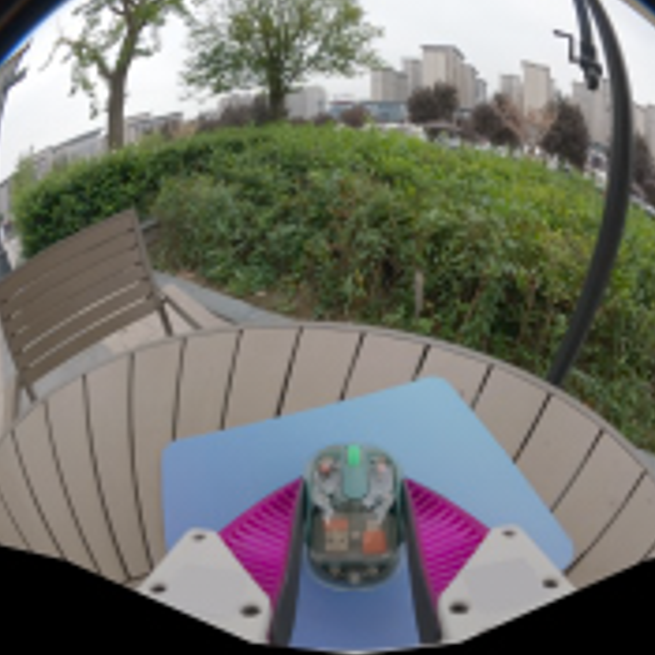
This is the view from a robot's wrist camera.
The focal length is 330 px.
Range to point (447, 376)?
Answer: 11.7 inches
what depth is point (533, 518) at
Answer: 6.5 inches
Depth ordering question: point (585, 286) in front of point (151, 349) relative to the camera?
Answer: nope
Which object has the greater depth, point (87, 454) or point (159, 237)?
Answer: point (159, 237)
